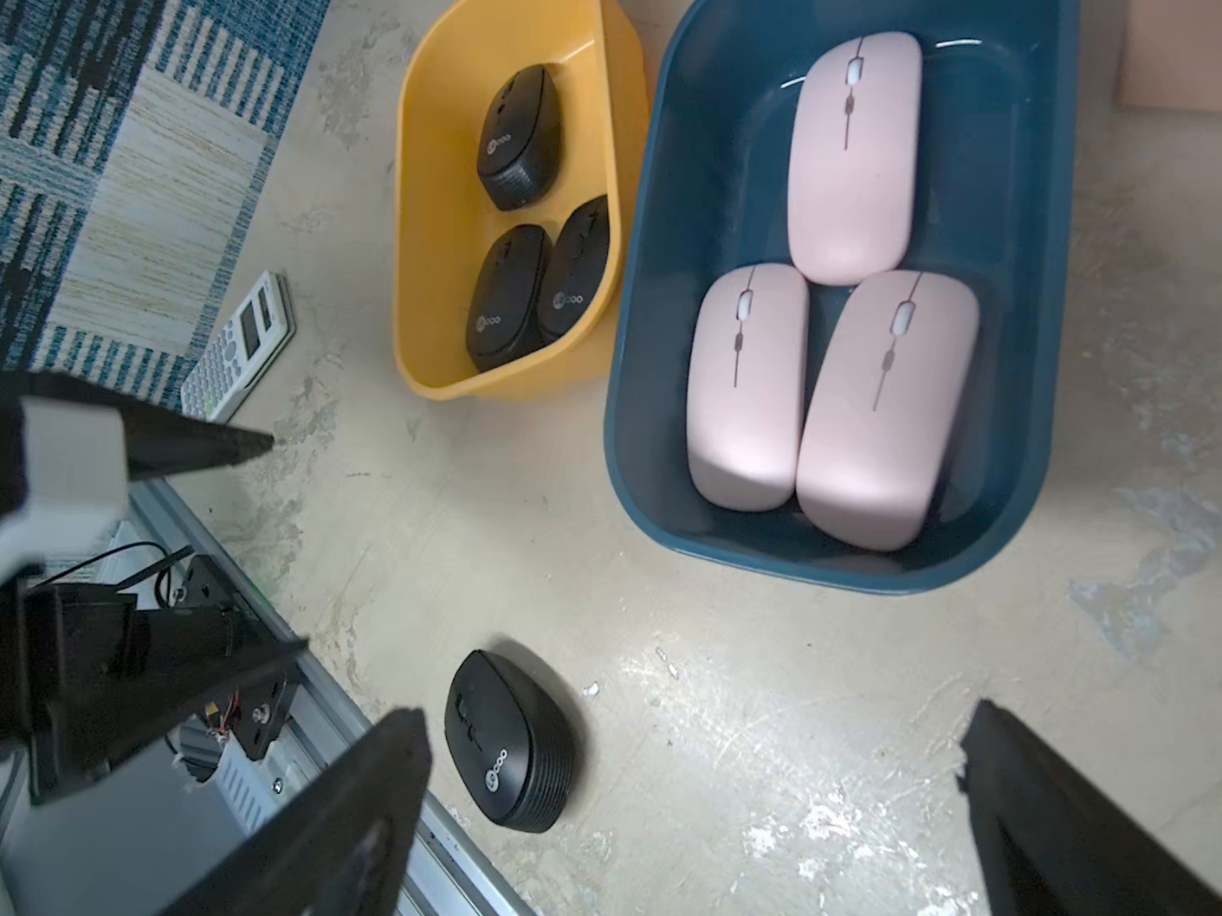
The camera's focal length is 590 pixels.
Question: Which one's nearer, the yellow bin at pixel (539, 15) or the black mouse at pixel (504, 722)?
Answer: the black mouse

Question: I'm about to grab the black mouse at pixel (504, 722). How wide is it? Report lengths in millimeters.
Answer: 62 millimeters

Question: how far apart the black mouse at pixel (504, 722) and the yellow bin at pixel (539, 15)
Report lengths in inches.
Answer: 15.4 inches

